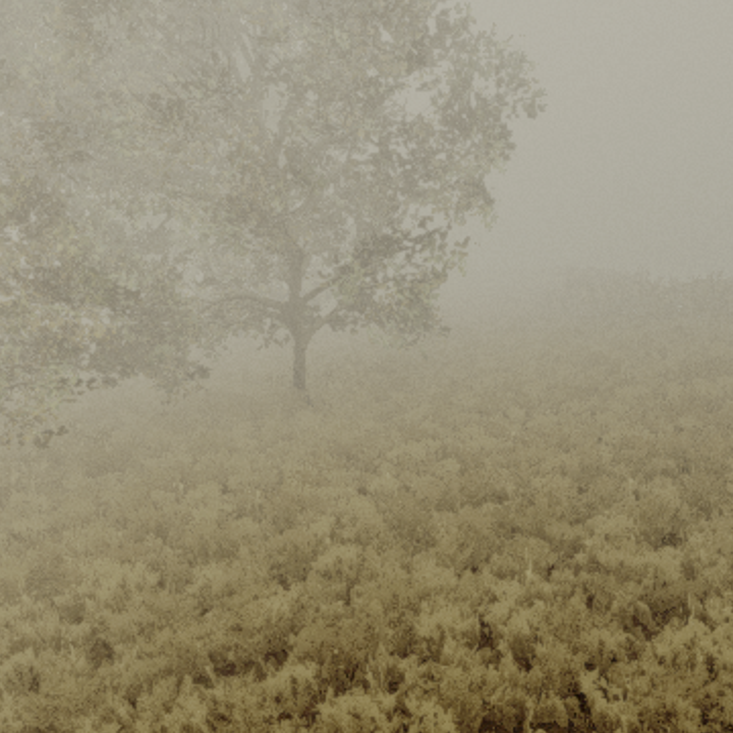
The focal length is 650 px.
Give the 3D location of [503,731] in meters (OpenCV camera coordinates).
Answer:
(1.14, 3.05, 5.01)

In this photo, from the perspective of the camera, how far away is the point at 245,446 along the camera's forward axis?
43.5 feet

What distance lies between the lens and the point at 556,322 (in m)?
29.5

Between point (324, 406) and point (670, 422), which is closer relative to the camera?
point (670, 422)

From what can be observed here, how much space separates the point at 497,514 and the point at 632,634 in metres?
2.45

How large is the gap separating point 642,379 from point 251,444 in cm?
917

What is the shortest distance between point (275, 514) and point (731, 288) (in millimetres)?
25595

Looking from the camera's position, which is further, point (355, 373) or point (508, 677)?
point (355, 373)

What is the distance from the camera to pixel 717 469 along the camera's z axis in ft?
31.3

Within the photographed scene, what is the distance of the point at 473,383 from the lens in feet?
56.1

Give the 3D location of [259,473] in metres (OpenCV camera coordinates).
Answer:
(-1.92, 2.00, 11.63)

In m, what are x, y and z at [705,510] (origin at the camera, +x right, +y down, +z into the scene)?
(4.64, 2.00, 8.63)

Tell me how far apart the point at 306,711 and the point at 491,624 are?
79.7 inches

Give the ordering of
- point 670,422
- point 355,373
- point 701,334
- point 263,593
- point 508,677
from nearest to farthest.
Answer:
1. point 508,677
2. point 263,593
3. point 670,422
4. point 355,373
5. point 701,334

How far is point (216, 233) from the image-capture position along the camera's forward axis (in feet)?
46.3

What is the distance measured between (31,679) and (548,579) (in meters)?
5.65

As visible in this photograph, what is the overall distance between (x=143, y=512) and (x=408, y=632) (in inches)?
181

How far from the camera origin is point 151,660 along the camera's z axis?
595 cm

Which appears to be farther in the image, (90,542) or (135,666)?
(90,542)

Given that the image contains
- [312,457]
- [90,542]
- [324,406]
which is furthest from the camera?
[324,406]

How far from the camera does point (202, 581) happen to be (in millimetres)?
7351
